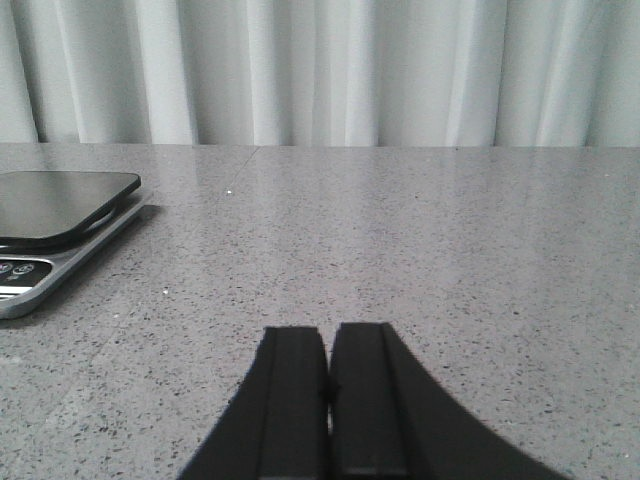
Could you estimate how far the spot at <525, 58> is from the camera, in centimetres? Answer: 65.7 centimetres
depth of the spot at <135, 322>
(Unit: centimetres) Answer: 30.5 centimetres
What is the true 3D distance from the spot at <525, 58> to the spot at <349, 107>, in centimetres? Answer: 23.9 centimetres
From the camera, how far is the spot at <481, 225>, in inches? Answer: 17.2 inches
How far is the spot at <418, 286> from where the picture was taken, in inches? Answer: 13.5 inches
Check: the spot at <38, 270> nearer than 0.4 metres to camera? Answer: Yes
